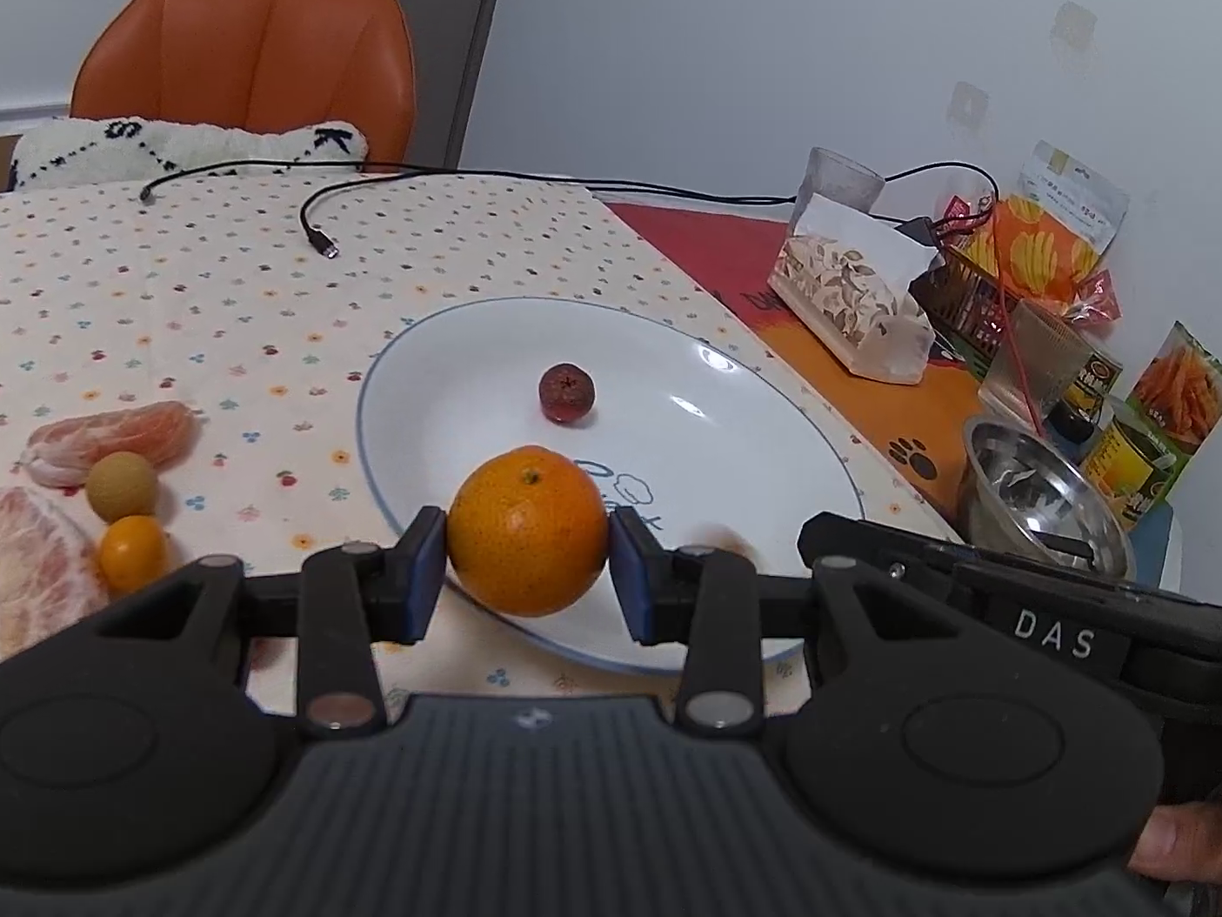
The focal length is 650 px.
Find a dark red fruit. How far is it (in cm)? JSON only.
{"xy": [567, 391], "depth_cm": 28.5}
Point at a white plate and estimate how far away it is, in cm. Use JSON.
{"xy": [764, 414], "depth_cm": 29.7}
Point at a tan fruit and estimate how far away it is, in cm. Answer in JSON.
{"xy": [120, 485], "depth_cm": 18.2}
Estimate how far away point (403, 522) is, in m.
0.18
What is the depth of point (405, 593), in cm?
10.1
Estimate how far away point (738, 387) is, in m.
0.31
